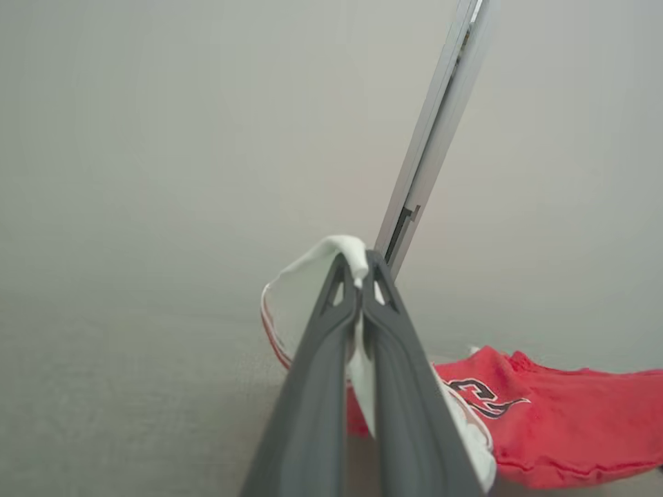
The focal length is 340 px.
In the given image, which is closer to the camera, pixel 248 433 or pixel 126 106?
pixel 248 433

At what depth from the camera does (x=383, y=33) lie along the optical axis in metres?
0.52

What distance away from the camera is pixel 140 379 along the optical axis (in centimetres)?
31.6

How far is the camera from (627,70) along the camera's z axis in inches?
21.71

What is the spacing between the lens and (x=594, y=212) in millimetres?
674

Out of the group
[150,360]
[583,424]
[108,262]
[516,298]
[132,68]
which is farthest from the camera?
[516,298]

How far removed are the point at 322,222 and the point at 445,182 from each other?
251 millimetres

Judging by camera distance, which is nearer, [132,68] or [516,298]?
[132,68]

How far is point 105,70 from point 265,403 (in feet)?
1.72

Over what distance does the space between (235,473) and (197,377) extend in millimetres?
104

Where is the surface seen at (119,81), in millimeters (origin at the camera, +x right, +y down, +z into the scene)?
(-314, -250, 520)

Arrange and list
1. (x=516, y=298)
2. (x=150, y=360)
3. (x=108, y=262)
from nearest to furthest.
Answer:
1. (x=150, y=360)
2. (x=108, y=262)
3. (x=516, y=298)

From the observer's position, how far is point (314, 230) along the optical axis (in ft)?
2.12

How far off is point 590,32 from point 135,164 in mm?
813

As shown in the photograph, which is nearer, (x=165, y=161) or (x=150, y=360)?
(x=150, y=360)

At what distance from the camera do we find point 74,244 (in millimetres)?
614

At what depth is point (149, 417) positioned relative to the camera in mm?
282

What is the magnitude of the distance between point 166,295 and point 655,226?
3.515ft

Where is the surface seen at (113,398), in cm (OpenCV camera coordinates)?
(-17.5, 12.1, 29.2)

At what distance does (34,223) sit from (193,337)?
1.381 feet

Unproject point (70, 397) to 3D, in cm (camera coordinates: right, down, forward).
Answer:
(-20.4, 11.8, 28.4)

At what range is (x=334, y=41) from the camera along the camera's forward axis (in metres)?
0.52

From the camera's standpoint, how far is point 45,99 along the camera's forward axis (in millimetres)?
520
